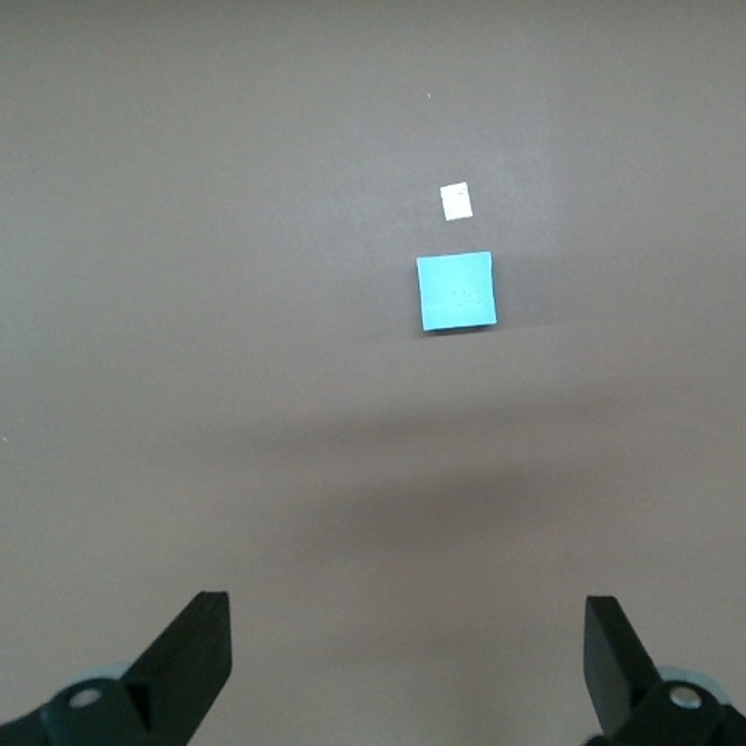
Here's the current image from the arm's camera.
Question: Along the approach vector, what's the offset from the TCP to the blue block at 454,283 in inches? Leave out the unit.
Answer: 15.1

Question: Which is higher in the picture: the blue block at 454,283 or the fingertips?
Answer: the blue block at 454,283

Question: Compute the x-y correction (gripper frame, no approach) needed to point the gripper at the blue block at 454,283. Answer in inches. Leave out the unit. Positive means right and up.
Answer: (0.6, 4.5)

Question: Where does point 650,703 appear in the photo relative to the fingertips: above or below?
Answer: below

